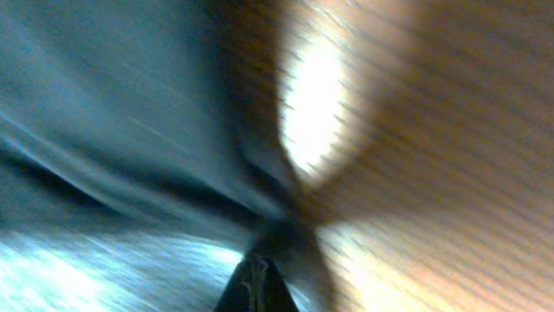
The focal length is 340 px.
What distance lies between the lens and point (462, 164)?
83 millimetres

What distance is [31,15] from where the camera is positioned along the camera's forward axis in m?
0.090

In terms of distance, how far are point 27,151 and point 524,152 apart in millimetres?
155

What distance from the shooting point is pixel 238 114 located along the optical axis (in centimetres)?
9.2

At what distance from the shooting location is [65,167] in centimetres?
11.7

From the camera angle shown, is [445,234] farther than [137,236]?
No

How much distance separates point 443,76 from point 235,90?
50 millimetres

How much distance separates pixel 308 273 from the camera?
10.9cm

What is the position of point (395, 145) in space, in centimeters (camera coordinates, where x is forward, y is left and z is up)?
(8.5, -2.9, 0.3)

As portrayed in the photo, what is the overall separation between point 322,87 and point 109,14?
5.8 centimetres

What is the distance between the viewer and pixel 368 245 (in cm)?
9.9

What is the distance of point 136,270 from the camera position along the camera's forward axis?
125mm

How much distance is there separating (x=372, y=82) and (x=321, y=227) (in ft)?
0.147

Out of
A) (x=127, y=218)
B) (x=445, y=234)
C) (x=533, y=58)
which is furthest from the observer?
(x=127, y=218)

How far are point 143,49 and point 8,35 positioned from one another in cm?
4.6

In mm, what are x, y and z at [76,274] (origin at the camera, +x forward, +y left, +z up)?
(135, 85, -51)

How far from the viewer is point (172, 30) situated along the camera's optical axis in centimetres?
8.5

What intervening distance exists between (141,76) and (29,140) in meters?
0.060

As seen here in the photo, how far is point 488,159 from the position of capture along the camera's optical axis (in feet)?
0.265

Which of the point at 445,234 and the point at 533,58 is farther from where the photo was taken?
the point at 445,234

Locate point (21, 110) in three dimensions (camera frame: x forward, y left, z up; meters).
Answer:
(0.110, 0.089, 0.016)

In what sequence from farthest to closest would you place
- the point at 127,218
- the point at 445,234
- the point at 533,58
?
1. the point at 127,218
2. the point at 445,234
3. the point at 533,58

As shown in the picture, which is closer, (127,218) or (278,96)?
(278,96)
